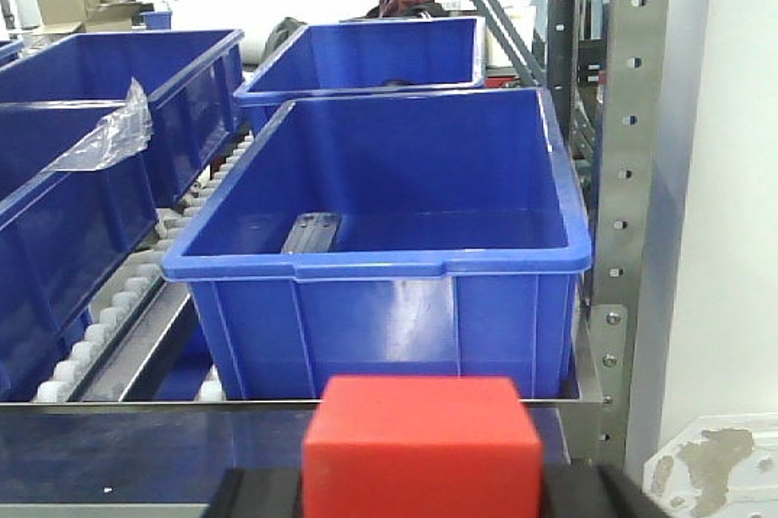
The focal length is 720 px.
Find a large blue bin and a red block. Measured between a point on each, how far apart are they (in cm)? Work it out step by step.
Large blue bin: pixel (449, 272), depth: about 56.3 cm
Red block: pixel (423, 465), depth: about 9.6 cm
Gap across the image: about 6.3 cm
Depth gap = 56.3 - 9.6 = 46.7 cm
Straight-line distance = sqrt(gap across the image^2 + depth gap^2) = sqrt(6.3^2 + 46.7^2) = 47.1 cm
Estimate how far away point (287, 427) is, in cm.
60.9
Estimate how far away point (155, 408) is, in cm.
64.4
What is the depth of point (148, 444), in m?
0.60
